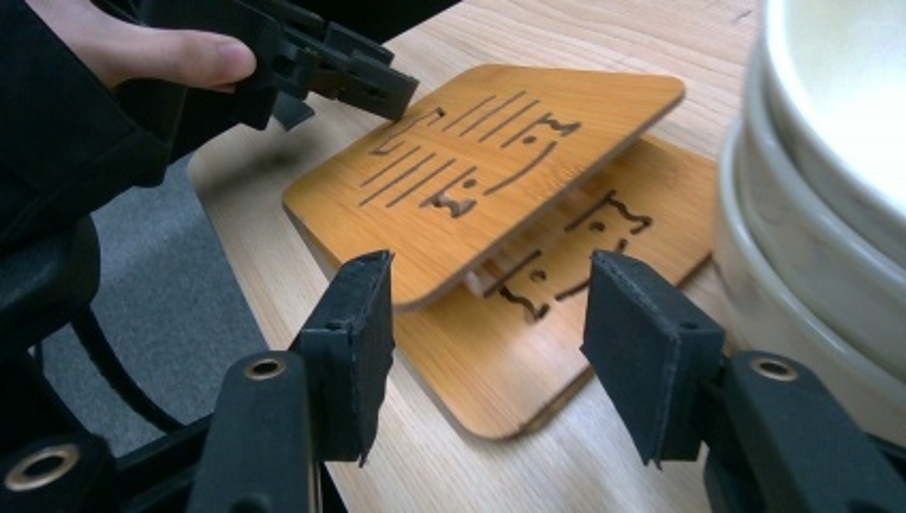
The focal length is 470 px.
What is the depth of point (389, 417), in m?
0.158
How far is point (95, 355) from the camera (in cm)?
26.8
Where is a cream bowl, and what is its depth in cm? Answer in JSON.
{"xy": [772, 325], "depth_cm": 9.8}
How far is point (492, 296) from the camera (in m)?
0.169
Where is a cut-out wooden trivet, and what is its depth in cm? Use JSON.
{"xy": [447, 178], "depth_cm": 18.4}
